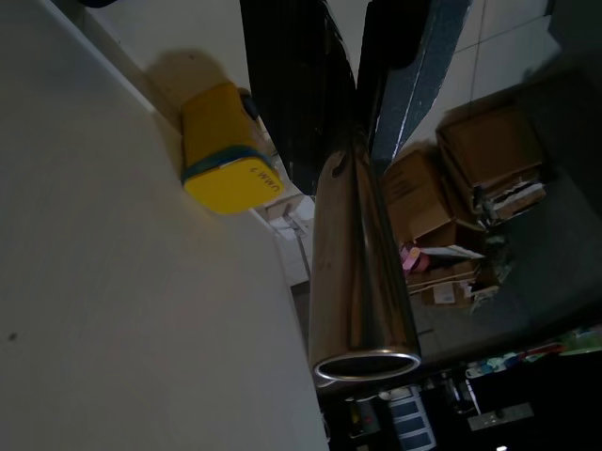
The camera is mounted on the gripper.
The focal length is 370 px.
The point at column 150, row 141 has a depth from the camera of 34.5 inches.
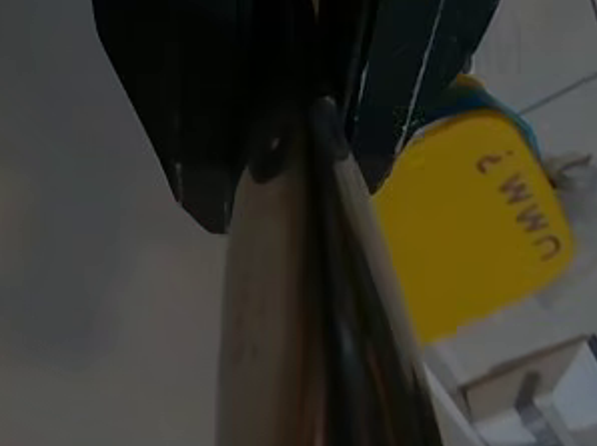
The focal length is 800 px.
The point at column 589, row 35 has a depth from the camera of 36.0 inches.
